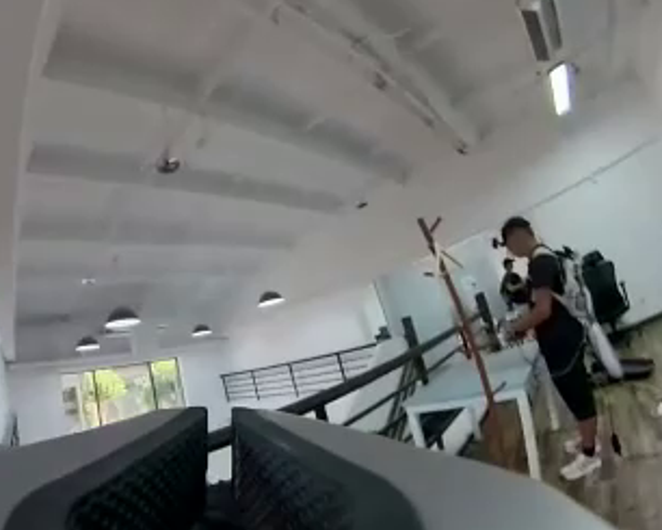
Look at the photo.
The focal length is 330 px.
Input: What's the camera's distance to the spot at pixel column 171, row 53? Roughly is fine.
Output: 82 inches
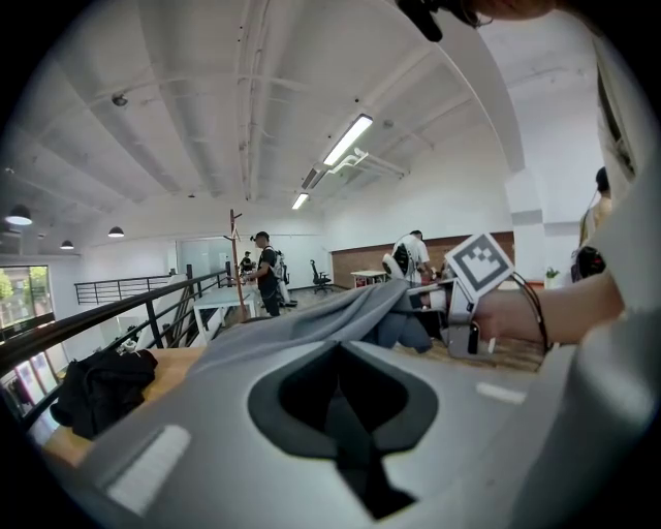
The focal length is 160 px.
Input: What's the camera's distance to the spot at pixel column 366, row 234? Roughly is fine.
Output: 160 inches
